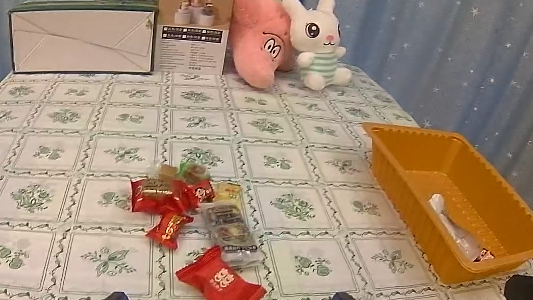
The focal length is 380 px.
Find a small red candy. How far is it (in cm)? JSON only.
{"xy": [165, 231], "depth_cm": 37.3}
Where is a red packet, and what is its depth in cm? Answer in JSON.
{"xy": [230, 296], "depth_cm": 32.0}
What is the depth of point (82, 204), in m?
0.398
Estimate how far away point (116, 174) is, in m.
0.444
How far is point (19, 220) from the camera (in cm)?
36.3
